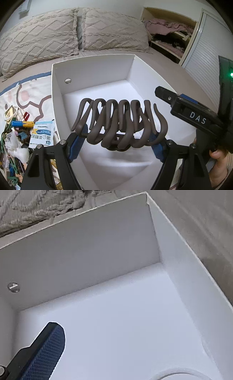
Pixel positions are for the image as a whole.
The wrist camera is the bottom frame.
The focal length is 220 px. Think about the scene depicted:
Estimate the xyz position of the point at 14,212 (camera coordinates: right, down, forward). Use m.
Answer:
(-0.328, -0.214, 0.615)

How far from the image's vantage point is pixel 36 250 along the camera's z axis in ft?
0.918

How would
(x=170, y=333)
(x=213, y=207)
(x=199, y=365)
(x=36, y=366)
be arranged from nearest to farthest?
1. (x=36, y=366)
2. (x=199, y=365)
3. (x=170, y=333)
4. (x=213, y=207)

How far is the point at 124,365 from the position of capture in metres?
0.235

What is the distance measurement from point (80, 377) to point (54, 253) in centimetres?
15.9

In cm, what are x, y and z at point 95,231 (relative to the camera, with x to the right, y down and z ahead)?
(-2.8, -6.7, 27.7)

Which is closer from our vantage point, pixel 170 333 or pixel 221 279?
pixel 170 333

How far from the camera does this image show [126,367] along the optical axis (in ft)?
0.760

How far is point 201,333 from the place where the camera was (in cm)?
22.2

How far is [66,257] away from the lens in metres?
0.295

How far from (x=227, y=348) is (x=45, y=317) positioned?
0.260 metres

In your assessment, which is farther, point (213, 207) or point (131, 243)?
point (213, 207)

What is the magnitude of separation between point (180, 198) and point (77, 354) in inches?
16.00

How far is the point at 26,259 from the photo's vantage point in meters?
0.287

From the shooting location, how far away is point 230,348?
14.4 cm

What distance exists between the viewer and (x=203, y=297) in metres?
0.171
